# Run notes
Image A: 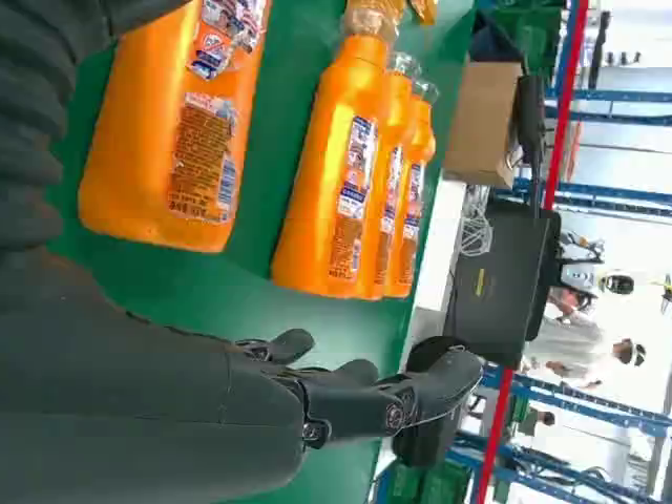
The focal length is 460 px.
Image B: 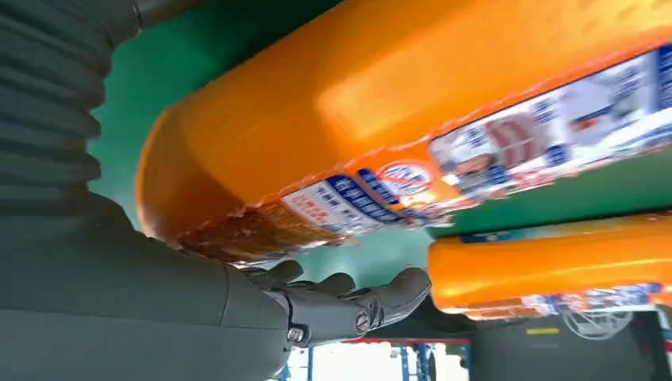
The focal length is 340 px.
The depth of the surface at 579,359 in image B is 77.1 centimetres.
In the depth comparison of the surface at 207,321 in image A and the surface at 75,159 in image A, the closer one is the surface at 75,159 in image A.
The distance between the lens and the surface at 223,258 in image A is 39.3 centimetres.
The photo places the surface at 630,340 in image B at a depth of 74.2 centimetres.
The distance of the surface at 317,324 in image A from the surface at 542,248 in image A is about 70.4 centimetres.
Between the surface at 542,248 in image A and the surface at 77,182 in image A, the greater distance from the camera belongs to the surface at 542,248 in image A.
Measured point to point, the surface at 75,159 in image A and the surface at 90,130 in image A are 1.8 centimetres apart.
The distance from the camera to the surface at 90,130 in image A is 26.5 centimetres.
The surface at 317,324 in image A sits 55.6 centimetres from the camera.
